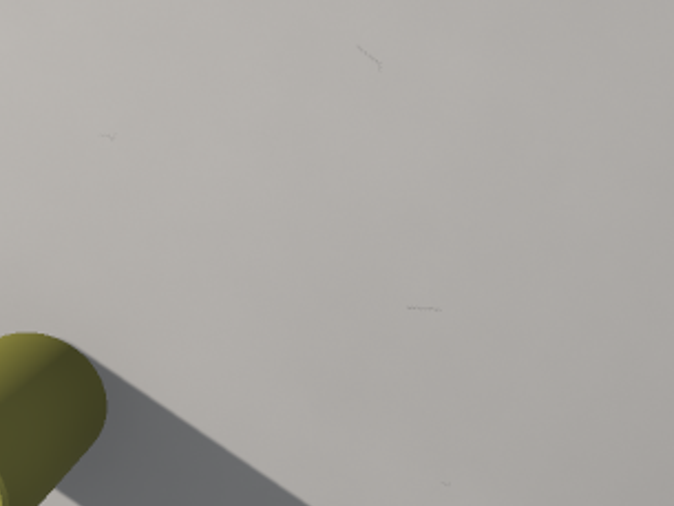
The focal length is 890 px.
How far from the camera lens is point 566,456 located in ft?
0.710

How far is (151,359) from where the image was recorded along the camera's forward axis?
0.223m

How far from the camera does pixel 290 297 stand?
215mm

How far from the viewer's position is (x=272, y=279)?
0.215 meters

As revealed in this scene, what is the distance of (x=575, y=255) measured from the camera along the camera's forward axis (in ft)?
0.673

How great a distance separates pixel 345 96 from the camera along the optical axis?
0.668 ft

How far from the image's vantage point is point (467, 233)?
0.679 ft

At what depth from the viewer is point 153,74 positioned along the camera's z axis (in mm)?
207
